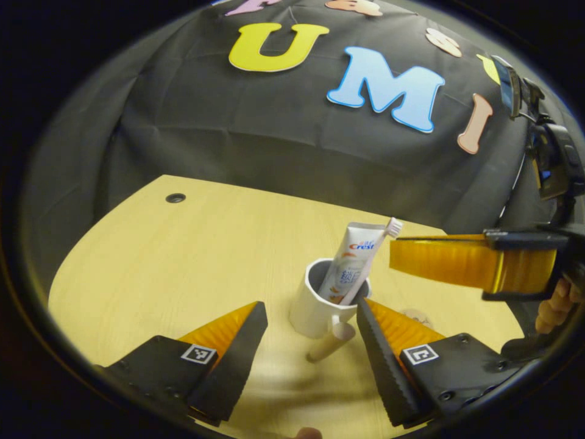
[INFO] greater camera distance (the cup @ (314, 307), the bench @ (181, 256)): The bench.
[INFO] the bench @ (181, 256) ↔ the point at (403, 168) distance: 74.1 cm.
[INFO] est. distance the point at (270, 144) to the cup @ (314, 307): 57.9 cm.
